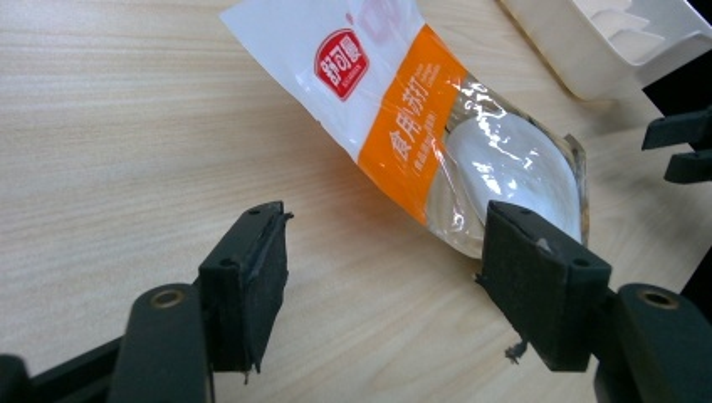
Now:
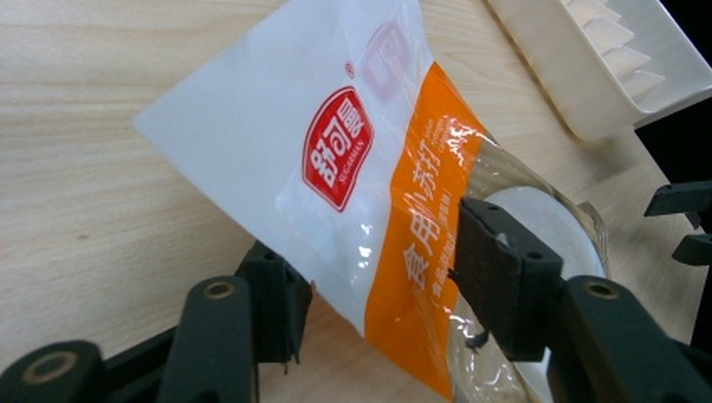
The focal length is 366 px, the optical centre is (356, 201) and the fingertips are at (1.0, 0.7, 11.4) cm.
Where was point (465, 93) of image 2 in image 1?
[460, 54]
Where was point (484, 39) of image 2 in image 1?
[483, 15]
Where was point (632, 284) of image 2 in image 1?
[628, 218]
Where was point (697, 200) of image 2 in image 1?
[692, 130]
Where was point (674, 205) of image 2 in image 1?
[668, 137]
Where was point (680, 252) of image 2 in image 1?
[671, 173]
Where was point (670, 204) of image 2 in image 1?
[665, 135]
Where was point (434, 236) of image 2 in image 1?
[416, 131]
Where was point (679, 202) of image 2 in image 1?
[673, 133]
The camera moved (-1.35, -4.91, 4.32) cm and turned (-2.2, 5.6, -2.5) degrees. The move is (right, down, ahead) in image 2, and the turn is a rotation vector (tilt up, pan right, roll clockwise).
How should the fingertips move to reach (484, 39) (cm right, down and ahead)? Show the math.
In image 1: (483, 15)
Lens distortion: small
With the camera's turn undone = (483, 15) rotated by (2.2, -5.6, 2.5) degrees = (454, 8)
Disparity in y = 8 − 39 = -31 px
Pixels from centre = 8 − 201 = -193 px
Depth = (focal length × move down − pixels from centre × move ahead) / disparity = (366 × (-4.91) − (-193) × 4.32) / (-31) = (-1797.06 − (-833.76)) / (-31) = -963.3 / (-31) = 31.1 cm
Right of the camera ≈ 11.0 cm
Down from the camera ≈ -14.0 cm
From the fingertips = (right, down, depth) − fingertips = (11.0, -14.0, 31.1) − (1.0, 0.7, 11.4) = (10.0, -14.7, 19.7) cm
Between the fingers? no
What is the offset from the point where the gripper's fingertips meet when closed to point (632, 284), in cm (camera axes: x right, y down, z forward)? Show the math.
In image 1: (628, 218)
Lens distortion: small
With the camera's turn undone = (628, 218) rotated by (2.2, -5.6, 2.5) degrees = (575, 214)
Disparity in y = 214 − 284 = -70 px
Pixels from centre = 214 − 201 = 13 px
Depth = (focal length × move down − pixels from centre × move ahead) / disparity = (366 × (-4.91) − 13 × 4.32) / (-70) = (-1797.06 − 56.16) / (-70) = -1853.22 / (-70) = 26.5 cm
Right of the camera ≈ 20.2 cm
Down from the camera ≈ 6.1 cm
From the fingertips = (right, down, depth) − fingertips = (20.2, 6.1, 26.5) − (1.0, 0.7, 11.4) = (19.2, 5.4, 15.1) cm
Between the fingers? no
